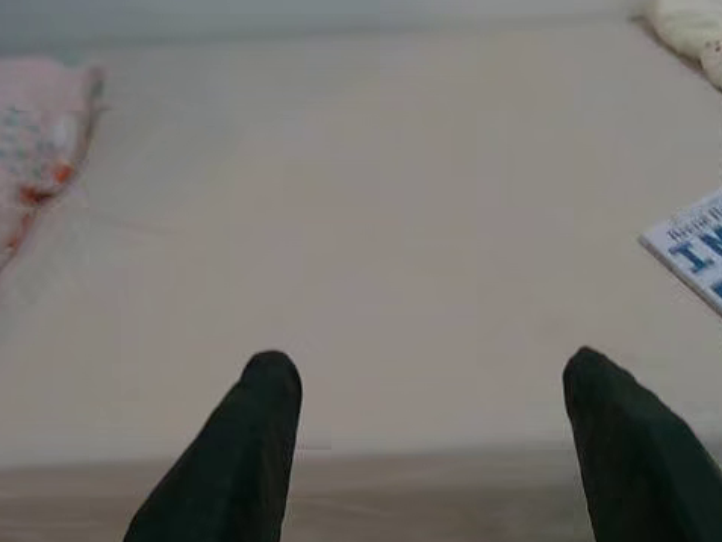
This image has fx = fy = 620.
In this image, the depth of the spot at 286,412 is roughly 9 centimeters.
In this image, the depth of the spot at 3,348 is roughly 61 centimeters.
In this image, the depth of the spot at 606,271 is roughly 60 centimeters.
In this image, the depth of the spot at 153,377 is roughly 56 centimeters.
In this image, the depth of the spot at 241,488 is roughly 7 centimeters.
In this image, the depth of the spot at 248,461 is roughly 7 centimeters.
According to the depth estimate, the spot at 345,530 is 54 centimeters from the camera.
